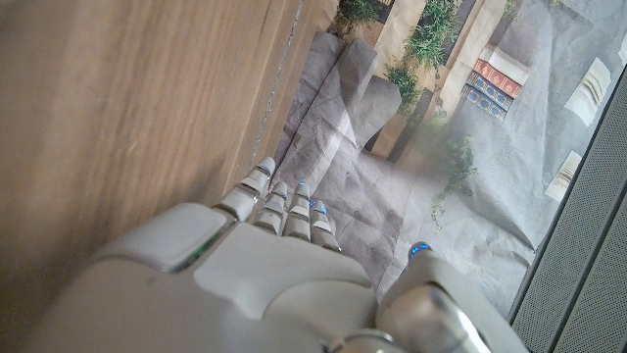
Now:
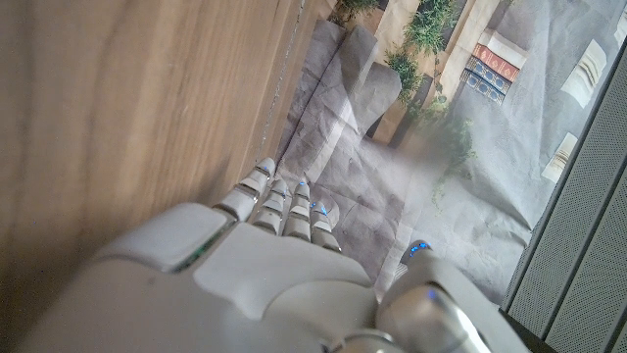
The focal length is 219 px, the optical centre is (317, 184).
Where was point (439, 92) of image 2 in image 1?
[439, 107]
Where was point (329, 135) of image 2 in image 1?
[326, 148]
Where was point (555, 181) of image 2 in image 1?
[559, 200]
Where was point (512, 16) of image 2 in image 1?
[514, 32]
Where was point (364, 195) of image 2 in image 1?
[362, 210]
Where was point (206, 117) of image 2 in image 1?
[168, 146]
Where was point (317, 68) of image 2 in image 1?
[315, 79]
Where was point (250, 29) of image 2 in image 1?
[228, 46]
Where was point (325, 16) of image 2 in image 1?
[324, 27]
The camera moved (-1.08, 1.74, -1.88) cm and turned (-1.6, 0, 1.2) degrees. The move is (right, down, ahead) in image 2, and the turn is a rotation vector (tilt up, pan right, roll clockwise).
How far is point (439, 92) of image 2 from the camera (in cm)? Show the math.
Match in image 1: (439, 107)
Lens distortion: small, but non-square pixels can throw off triangulation
Depth by eye: about 58.0 cm
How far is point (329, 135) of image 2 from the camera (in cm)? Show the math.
Match in image 1: (326, 148)
Lens distortion: small
Without the rotation = (326, 148) rotated by (1.6, 0, -1.2) degrees = (325, 142)
Shift in y = 142 - 135 = 7 px, too small to triangulate
Depth by eye: about 59.6 cm
